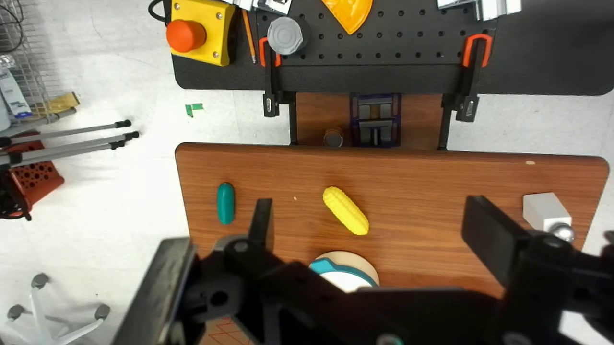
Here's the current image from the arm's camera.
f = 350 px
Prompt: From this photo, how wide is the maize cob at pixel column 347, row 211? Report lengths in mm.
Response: approx. 34 mm

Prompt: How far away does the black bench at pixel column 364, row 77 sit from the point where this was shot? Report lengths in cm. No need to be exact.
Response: approx. 50 cm

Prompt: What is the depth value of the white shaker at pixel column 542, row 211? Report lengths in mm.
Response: approx. 443 mm

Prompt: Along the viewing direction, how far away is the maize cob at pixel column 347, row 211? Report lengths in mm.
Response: approx. 500 mm

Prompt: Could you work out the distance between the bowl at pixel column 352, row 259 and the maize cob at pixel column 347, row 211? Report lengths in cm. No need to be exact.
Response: approx. 10 cm

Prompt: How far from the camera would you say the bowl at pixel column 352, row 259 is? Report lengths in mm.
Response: approx. 553 mm

